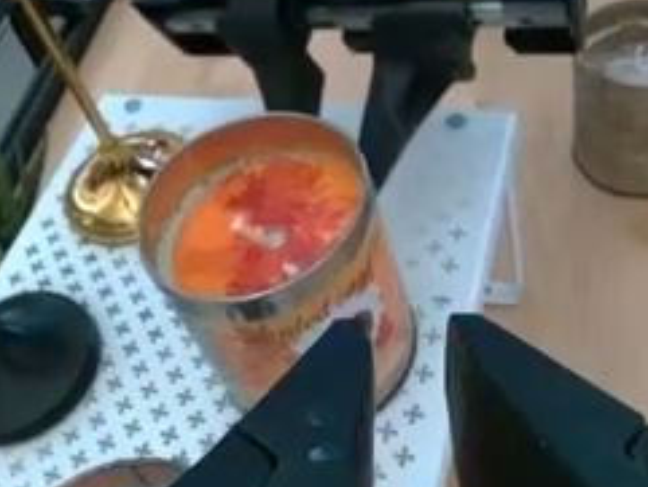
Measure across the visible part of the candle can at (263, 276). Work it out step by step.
Actual size ≈ 6.5 cm
Edge pixels: (174, 306), (384, 238)
Size in pixels = √((384 − 174)² + (306 − 238)²) = 221 px
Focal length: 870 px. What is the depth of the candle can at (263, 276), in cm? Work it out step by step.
Depth = focal length × actual size / size in pixels = 870 × 6.5 / 221 = 25.6 cm
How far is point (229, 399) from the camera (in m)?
0.325
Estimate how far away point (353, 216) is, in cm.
25.0
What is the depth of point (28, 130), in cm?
64.7
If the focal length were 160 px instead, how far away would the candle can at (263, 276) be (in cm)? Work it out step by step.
Depth = focal length × actual size / size in pixels = 160 × 6.5 / 221 = 4.7 cm
